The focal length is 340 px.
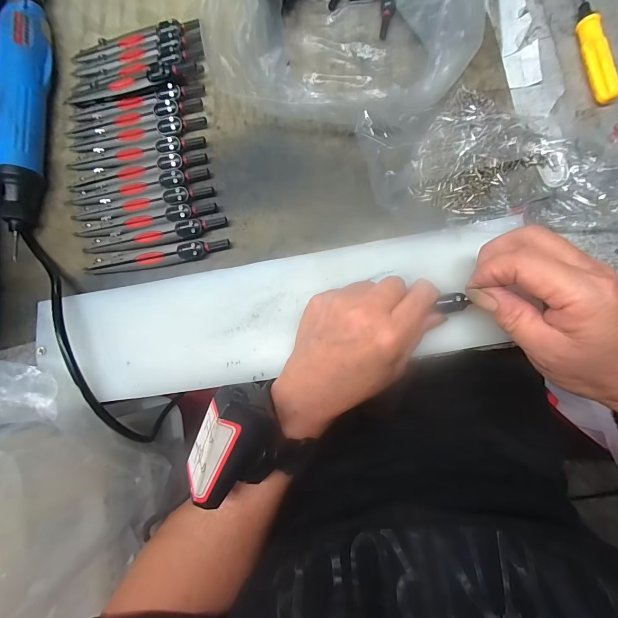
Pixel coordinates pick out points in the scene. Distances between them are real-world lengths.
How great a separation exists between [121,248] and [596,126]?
1.315ft

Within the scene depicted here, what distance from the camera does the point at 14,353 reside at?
298 mm

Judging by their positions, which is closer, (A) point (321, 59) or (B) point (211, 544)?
(B) point (211, 544)

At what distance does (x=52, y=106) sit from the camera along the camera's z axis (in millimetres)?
316

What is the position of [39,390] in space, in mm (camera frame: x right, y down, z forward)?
(-190, 58, 239)

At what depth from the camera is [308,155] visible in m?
0.290

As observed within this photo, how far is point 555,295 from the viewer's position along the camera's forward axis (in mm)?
175

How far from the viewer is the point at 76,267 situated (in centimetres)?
29.8

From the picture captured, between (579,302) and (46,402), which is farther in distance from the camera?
(46,402)

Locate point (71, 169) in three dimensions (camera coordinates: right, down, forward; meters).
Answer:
(-0.217, -0.128, 0.309)

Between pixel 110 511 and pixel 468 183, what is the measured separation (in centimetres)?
40.8

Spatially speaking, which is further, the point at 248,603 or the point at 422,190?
the point at 422,190

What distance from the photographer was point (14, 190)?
11.37 inches

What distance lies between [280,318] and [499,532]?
7.53 inches

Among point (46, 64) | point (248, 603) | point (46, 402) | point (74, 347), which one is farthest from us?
point (46, 64)

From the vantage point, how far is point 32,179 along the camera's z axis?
30.0 centimetres

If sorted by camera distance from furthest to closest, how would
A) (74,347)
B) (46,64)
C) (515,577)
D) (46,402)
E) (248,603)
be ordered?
(46,64) > (74,347) > (46,402) > (248,603) > (515,577)

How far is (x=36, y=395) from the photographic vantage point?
0.777 ft

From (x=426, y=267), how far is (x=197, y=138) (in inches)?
8.97

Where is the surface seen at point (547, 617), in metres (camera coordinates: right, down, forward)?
(0.106, 0.137, 0.150)

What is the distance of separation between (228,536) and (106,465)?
5.75 inches

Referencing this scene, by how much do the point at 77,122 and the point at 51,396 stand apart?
0.250 meters

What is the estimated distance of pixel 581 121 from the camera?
26.9cm
